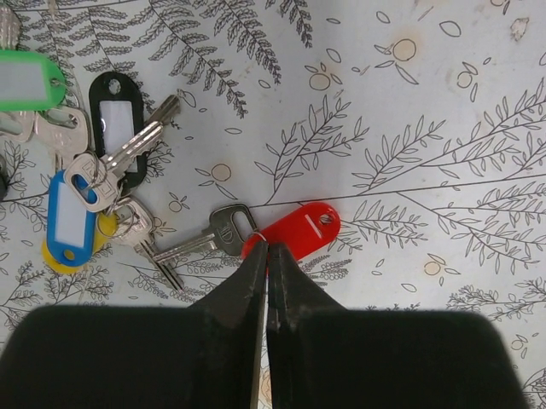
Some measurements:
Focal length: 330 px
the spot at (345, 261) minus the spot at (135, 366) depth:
5.0 in
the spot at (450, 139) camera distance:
5.3 in
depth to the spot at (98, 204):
5.8 in
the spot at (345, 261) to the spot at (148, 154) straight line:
4.0 in
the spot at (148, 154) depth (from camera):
5.7 in
